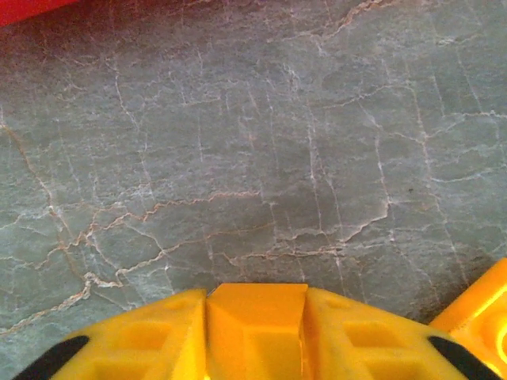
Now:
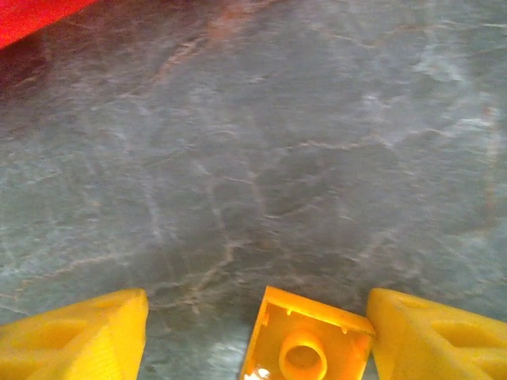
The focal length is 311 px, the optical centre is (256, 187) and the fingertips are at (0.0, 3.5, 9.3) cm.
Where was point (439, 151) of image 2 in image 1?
out of view
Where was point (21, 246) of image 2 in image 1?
[161, 168]
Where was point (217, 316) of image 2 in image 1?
[360, 272]
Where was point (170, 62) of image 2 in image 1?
[361, 8]
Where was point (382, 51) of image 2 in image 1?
out of view
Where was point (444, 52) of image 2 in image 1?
out of view
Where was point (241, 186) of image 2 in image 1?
[410, 144]
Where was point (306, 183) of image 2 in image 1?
[479, 152]
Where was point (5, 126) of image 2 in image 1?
[171, 43]
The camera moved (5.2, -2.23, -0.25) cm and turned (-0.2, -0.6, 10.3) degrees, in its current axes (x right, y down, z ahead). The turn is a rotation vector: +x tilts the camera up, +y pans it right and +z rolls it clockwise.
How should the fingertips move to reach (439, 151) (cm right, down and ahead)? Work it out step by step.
Match in image 1: out of view, so can't triangulate
Depth by eye ≈ 9.2 cm
Right of the camera = (x - centre x) · depth / focal length = (439 - 256) · 9.2 / 311 = 5.4 cm
Down from the camera = (y - centre y) · depth / focal length = (151 - 187) · 9.2 / 311 = -1.1 cm
From the fingertips = (right, down, depth) - fingertips = (5.4, -1.1, 9.2) - (0.0, 3.5, 9.3) = (5.4, -4.6, -0.1) cm
Between the fingers? no
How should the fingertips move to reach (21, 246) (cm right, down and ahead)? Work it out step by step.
Match in image 1: (161, 168)
Lens distortion: small
Corrected for the turn = (161, 168) rotated by (0.2, 0.6, -10.3) degrees = (163, 184)
Disparity in x = 163 - 21 = 142 px
Pixels from centre = 163 - 256 = -93 px
Depth = (focal length · move right - pixels from centre · move ahead) / disparity = (311 · 5.2 - (-93) · (-0.25)) / 142 = (1617.2 - 23.25) / 142 = 1593.95 / 142 = 11.2 cm
Right of the camera ≈ -8.6 cm
Down from the camera ≈ 2.2 cm
From the fingertips = (right, down, depth) - fingertips = (-8.6, 2.2, 11.2) - (0.0, 3.5, 9.3) = (-8.6, -1.3, 1.9) cm
Between the fingers? no
